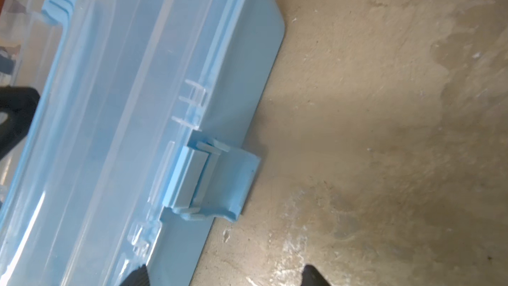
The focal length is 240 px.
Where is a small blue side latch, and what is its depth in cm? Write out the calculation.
Pixel: (216, 169)
Opposite edges: (197, 219), (224, 144)
Size in pixels = sqrt((224 - 197)^2 + (219 - 144)^2) = 80 px
Real size ≈ 4.3 cm
Depth = focal length * real size / size in pixels = 240 * 4.3 / 80 = 12.9 cm
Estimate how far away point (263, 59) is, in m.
0.172
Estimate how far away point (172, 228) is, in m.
0.136
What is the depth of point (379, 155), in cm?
14.2
